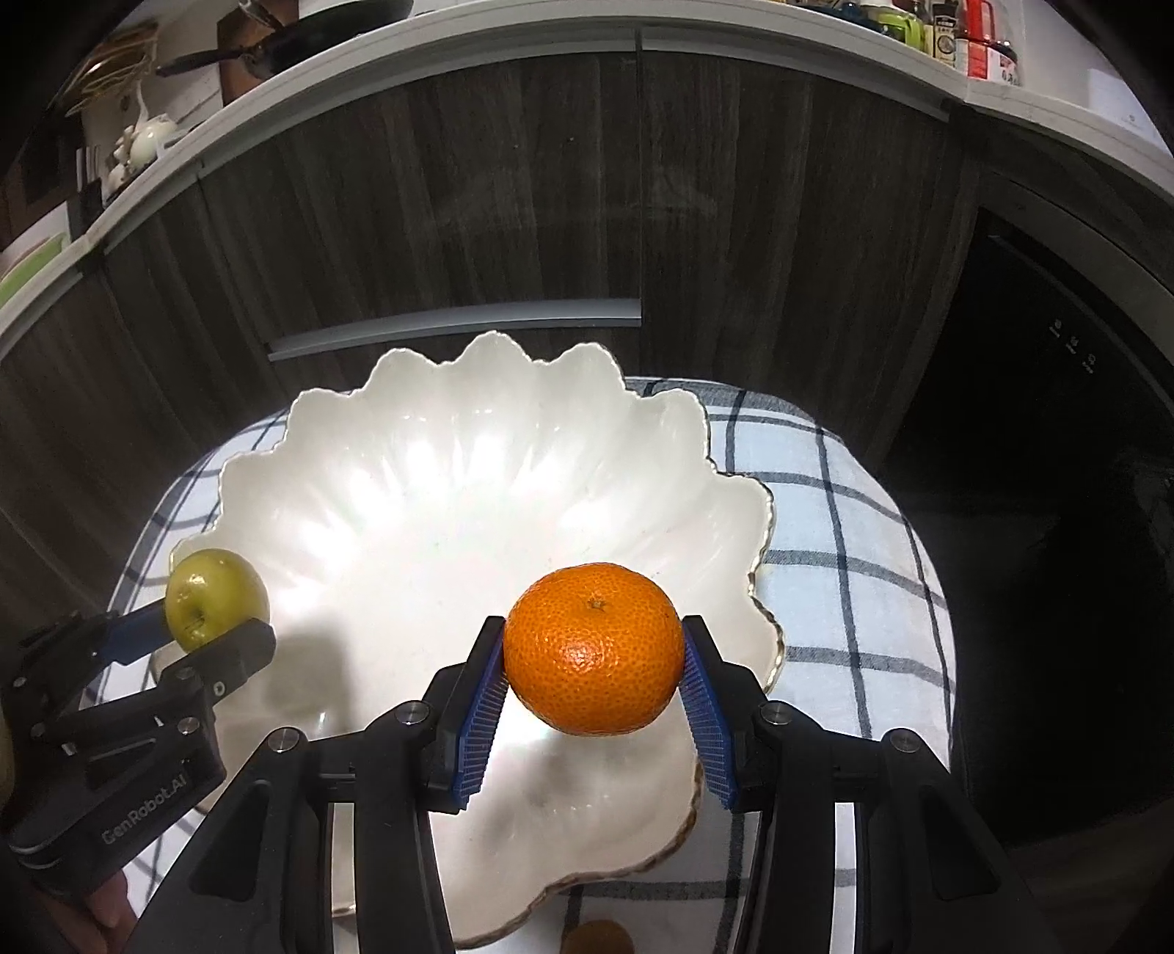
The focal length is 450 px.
The smaller orange @ (593, 643) measures 4cm across.
Of the two, the apple @ (213, 588) and the white scalloped bowl @ (409, 505), the one nearest the camera is the apple.
Between the smaller orange @ (593, 643) and the white scalloped bowl @ (409, 505), the distance is 19cm.
